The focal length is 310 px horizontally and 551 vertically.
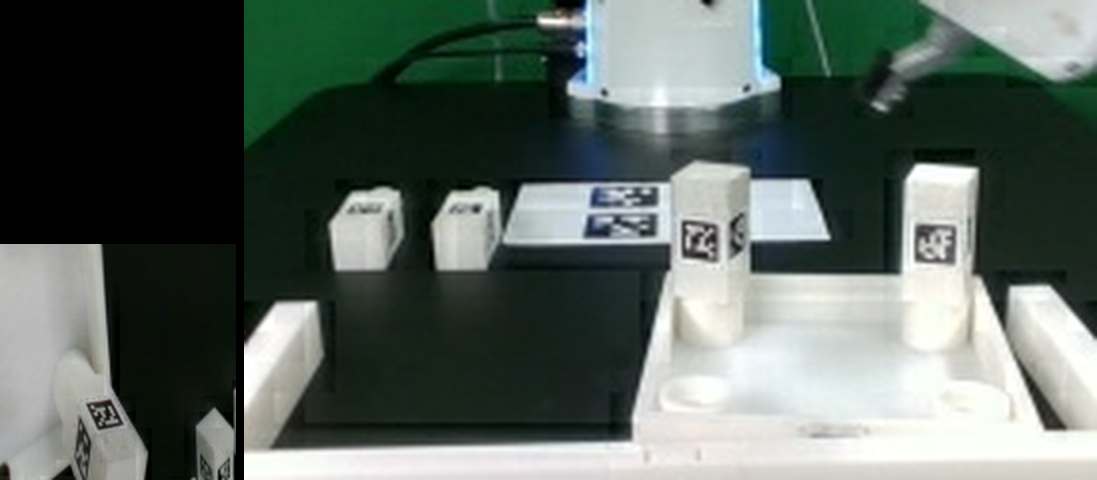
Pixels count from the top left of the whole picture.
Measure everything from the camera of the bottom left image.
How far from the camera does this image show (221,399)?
39.4cm

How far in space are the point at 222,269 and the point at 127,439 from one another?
18.9 cm

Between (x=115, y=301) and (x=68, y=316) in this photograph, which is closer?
(x=68, y=316)

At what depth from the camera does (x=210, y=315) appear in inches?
13.63

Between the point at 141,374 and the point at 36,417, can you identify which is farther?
the point at 141,374

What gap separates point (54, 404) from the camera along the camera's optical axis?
26.4 centimetres

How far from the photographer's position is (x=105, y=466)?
19.3cm

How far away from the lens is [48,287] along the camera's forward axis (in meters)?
0.236

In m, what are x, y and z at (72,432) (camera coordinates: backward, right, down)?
(-0.232, -0.033, 0.029)

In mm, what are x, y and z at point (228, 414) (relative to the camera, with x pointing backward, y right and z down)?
(-411, 144, 38)

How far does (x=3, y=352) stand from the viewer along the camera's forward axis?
231mm

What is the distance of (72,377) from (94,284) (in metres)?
0.044

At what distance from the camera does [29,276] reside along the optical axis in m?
0.227

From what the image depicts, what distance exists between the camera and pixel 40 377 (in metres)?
0.251

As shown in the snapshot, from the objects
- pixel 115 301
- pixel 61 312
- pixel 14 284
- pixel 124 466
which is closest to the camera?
pixel 124 466

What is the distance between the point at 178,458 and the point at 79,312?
0.185m

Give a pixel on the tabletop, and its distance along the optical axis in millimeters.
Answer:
[177,297], 314 millimeters

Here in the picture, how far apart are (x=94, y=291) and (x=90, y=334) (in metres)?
0.032
